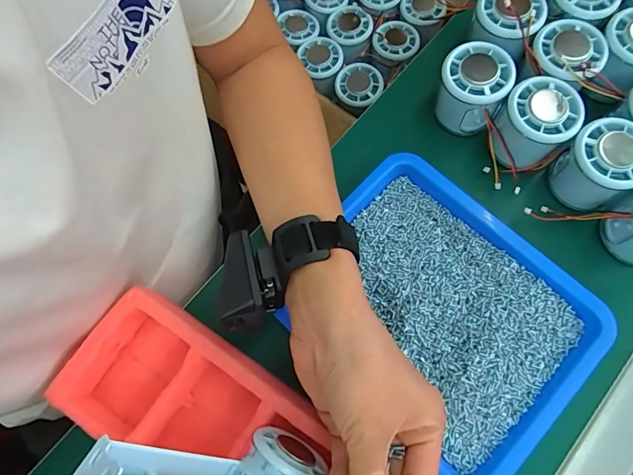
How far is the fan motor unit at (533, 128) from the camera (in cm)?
32.4
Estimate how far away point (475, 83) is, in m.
0.317
